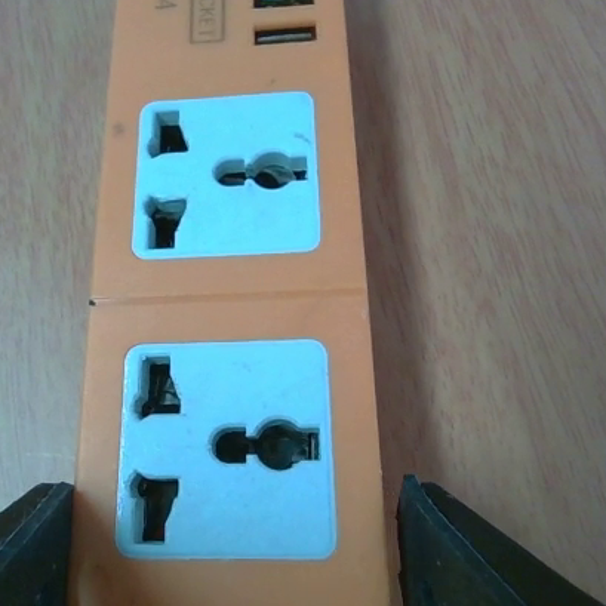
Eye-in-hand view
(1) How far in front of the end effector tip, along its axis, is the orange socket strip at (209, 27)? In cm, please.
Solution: 6.3cm.
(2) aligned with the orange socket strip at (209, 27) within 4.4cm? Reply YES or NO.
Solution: NO.
